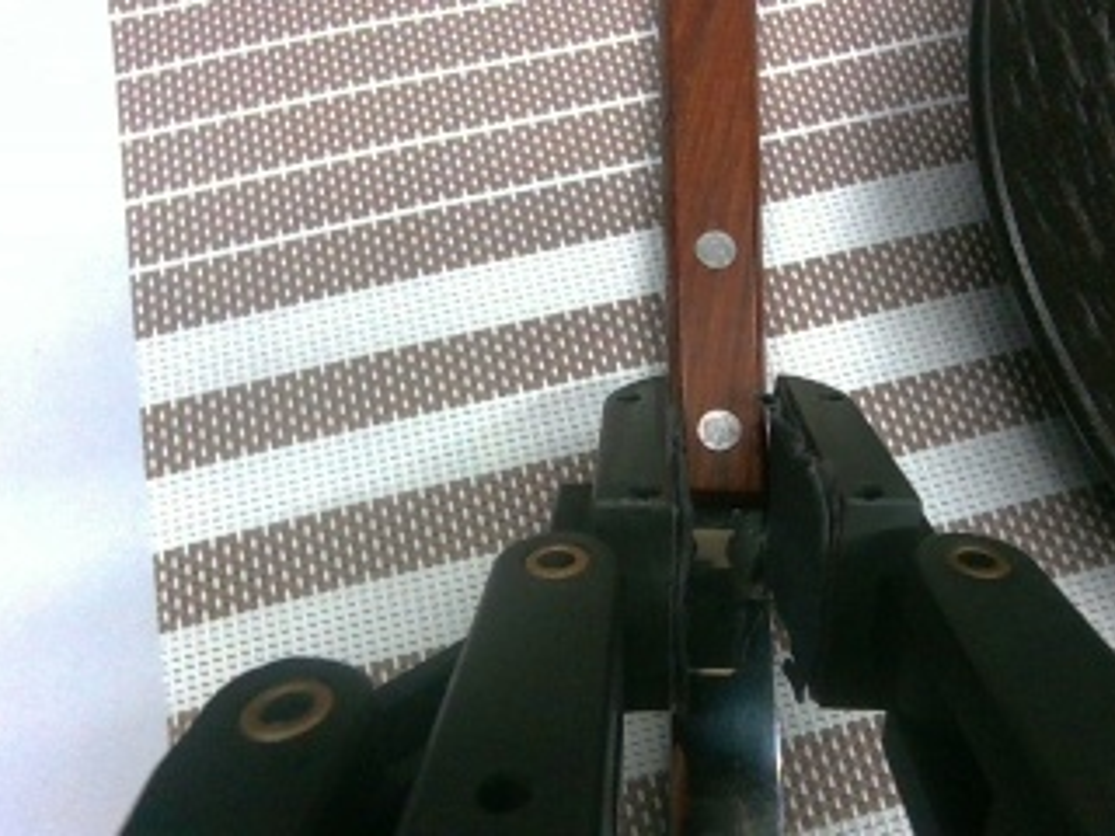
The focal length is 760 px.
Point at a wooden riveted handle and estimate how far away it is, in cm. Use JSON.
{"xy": [716, 297], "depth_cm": 9.6}
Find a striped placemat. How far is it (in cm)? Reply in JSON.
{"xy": [391, 165], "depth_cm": 12.6}
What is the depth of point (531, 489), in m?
0.111
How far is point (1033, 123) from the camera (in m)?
0.103
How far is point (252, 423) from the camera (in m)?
0.114
